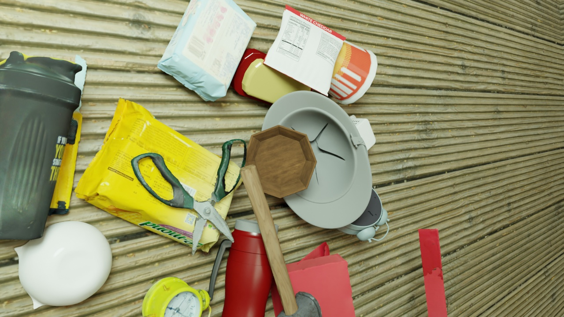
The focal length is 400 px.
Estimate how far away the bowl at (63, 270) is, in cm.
53.9
